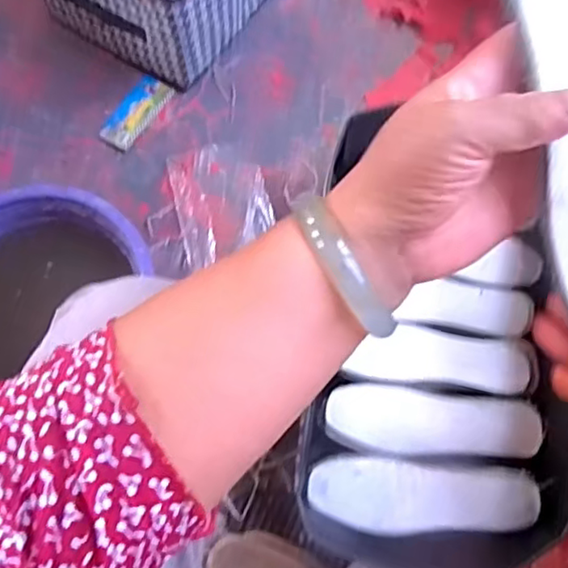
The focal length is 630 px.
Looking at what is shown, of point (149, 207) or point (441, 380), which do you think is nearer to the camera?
point (441, 380)

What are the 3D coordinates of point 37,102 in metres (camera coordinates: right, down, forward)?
(-0.376, -0.280, 0.949)

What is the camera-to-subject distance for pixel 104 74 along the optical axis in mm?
938

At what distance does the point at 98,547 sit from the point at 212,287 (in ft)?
0.37

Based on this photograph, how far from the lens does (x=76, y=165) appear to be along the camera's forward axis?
0.91 metres

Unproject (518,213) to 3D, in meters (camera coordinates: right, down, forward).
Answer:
(0.106, -0.032, 0.277)

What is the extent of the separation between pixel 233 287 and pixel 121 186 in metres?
0.67

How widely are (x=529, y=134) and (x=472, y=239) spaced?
5.1 cm

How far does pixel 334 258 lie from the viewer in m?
0.26

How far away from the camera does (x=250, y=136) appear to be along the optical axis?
915 millimetres

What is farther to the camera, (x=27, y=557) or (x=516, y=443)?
(x=516, y=443)

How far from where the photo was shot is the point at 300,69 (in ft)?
3.10

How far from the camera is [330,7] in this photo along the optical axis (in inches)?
38.91

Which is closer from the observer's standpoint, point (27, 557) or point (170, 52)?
point (27, 557)

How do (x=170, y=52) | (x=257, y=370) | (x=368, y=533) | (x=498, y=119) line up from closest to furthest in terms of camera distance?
(x=498, y=119) → (x=257, y=370) → (x=368, y=533) → (x=170, y=52)

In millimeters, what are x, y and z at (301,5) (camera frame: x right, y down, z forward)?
(29, -455, 987)

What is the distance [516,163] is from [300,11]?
0.81 meters

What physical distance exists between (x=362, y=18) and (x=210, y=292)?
2.760ft

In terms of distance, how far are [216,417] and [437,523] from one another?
459 mm

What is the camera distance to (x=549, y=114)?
0.775 ft

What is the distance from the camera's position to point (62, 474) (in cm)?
25.3

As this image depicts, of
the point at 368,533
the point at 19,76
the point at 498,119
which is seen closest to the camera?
the point at 498,119

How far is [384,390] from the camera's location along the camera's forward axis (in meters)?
0.70
